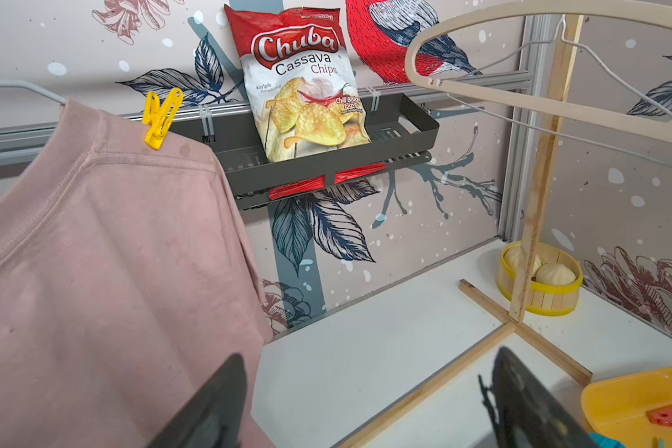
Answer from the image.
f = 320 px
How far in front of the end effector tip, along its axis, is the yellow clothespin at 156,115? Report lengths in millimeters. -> 201
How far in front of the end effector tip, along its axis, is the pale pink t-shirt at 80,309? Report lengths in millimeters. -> 79
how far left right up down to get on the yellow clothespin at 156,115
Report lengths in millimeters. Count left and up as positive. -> 172, 13
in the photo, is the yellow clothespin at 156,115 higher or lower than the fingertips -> higher
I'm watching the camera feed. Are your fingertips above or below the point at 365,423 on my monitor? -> above
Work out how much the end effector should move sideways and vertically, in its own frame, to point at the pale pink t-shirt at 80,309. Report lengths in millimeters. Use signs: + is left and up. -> 171, -64
